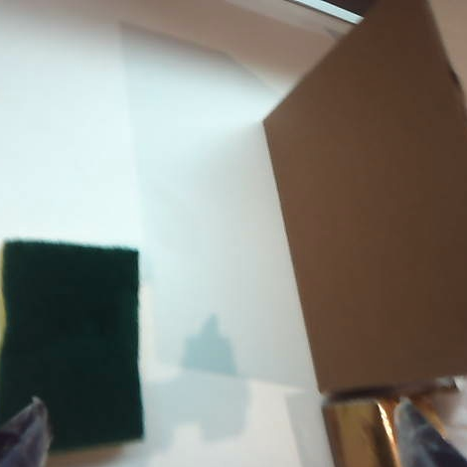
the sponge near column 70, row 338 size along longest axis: 103 mm
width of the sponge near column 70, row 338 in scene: 67 mm
